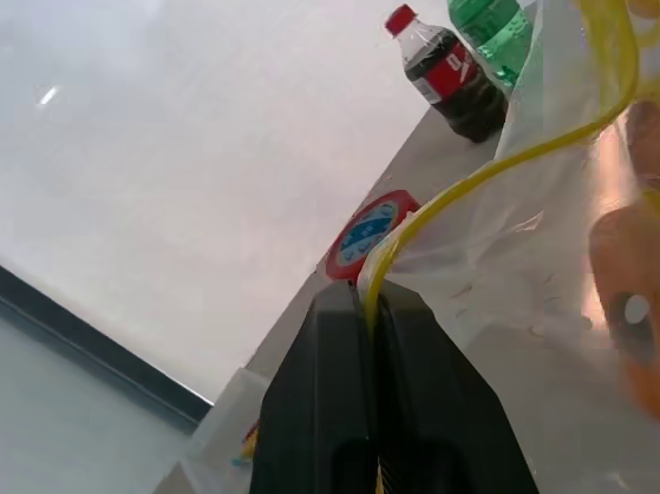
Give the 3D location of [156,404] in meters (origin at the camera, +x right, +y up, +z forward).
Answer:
(-0.303, -0.278, 0.803)

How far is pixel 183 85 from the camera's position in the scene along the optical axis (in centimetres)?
77.5

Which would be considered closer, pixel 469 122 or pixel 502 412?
pixel 502 412

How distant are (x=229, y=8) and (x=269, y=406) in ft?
2.818

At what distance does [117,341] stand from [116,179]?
27.1 centimetres

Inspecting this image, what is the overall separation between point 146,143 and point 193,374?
1.355ft

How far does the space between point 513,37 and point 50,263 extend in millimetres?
720

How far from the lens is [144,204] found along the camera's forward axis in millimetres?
773

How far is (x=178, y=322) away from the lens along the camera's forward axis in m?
0.822

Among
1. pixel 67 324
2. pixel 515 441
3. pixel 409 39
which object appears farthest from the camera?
pixel 67 324

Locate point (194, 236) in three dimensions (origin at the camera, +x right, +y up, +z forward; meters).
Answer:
(-0.236, 0.018, 0.811)

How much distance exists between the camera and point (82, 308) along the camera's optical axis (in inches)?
29.64

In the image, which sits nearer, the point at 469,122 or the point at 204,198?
the point at 469,122

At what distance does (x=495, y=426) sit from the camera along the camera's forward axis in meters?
0.062

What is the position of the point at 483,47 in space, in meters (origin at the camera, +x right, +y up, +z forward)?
(0.165, 0.214, 0.510)

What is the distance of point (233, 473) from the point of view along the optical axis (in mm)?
409

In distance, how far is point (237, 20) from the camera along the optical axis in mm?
802

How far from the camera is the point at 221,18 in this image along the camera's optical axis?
791 mm

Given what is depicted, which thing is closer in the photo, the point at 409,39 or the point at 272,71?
the point at 409,39

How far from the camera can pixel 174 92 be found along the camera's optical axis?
77.0 cm

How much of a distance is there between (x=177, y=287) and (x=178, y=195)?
16.0cm

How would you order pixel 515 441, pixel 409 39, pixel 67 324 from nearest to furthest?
pixel 515 441 < pixel 409 39 < pixel 67 324

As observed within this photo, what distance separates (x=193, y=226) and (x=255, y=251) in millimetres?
122
